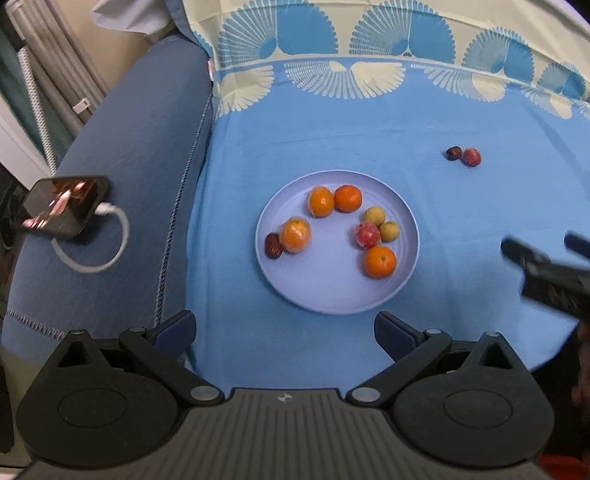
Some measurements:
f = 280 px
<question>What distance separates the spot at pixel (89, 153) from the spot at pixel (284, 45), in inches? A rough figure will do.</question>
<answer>Around 18 inches.</answer>
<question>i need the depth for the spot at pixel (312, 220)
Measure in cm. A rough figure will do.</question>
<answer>Its depth is about 36 centimetres.</answer>
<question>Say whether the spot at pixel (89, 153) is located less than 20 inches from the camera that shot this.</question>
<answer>Yes.</answer>
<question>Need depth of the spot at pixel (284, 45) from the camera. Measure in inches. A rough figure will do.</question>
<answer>The camera is 19 inches from the spot at pixel (284, 45).</answer>
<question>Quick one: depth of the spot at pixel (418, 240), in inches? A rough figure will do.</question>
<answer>Estimated at 12 inches.</answer>
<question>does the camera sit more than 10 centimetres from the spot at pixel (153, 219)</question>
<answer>Yes.</answer>
